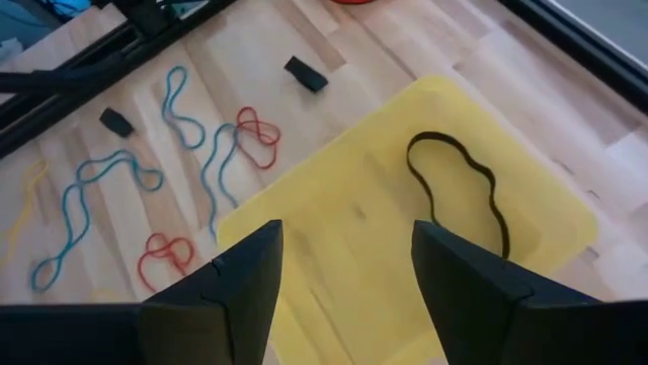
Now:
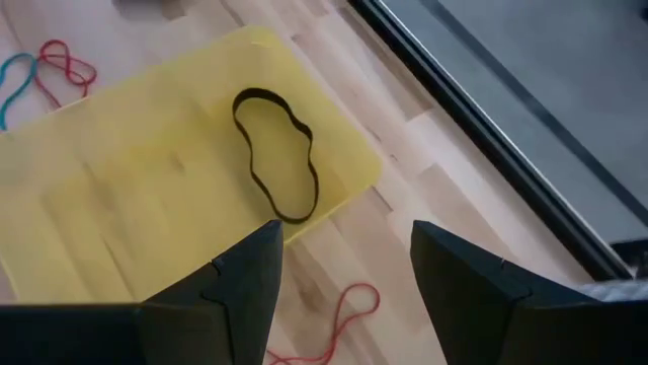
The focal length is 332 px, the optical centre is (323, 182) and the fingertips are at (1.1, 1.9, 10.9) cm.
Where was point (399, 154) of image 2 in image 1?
[599, 189]
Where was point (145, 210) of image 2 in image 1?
[337, 257]
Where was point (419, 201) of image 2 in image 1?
[634, 247]
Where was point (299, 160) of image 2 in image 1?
[477, 200]
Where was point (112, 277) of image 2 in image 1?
[319, 320]
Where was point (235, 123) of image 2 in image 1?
[408, 166]
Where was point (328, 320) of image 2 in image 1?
out of view
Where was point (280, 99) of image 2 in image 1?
[452, 139]
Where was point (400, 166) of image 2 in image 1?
[603, 204]
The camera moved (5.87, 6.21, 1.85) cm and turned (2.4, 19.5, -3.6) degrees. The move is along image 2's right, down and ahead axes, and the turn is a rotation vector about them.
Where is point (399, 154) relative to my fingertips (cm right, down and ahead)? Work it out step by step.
Same point in image 1: (599, 189)
Lens distortion: small
Without the rotation = (599, 189) rotated by (-2.4, -19.5, 3.6) degrees = (445, 212)
Disparity in y = 212 - 154 = 58 px
Pixels from centre = 212 - 182 = 30 px
Depth = (focal length * move down - pixels from centre * move ahead) / disparity = (332 * 6.21 - 30 * 1.85) / 58 = (2061.72 - 55.5) / 58 = 2006.22 / 58 = 34.6 cm
Right of the camera = (x - centre x) * depth / focal length = (399 - 323) * 34.6 / 332 = 7.9 cm
Down from the camera = (y - centre y) * depth / focal length = (154 - 182) * 34.6 / 332 = -2.9 cm
Offset = (right, down, depth) - fingertips = (7.9, -2.9, 34.6) - (1.1, 1.9, 10.9) = (6.8, -4.8, 23.7) cm
Would closing now pinch that exact spot? no
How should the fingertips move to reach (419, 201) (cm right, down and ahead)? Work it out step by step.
Same point in image 1: (634, 247)
Lens distortion: small
Without the rotation = (634, 247) rotated by (-2.4, -19.5, 3.6) degrees = (466, 259)
Disparity in y = 259 - 201 = 58 px
Pixels from centre = 259 - 182 = 77 px
Depth = (focal length * move down - pixels from centre * move ahead) / disparity = (332 * 6.21 - 77 * 1.85) / 58 = (2061.72 - 142.45) / 58 = 1919.27 / 58 = 33.1 cm
Right of the camera = (x - centre x) * depth / focal length = (419 - 323) * 33.1 / 332 = 9.6 cm
Down from the camera = (y - centre y) * depth / focal length = (201 - 182) * 33.1 / 332 = 1.9 cm
Offset = (right, down, depth) - fingertips = (9.6, 1.9, 33.1) - (1.1, 1.9, 10.9) = (8.5, 0.0, 22.2) cm
Would closing now pinch that exact spot? no
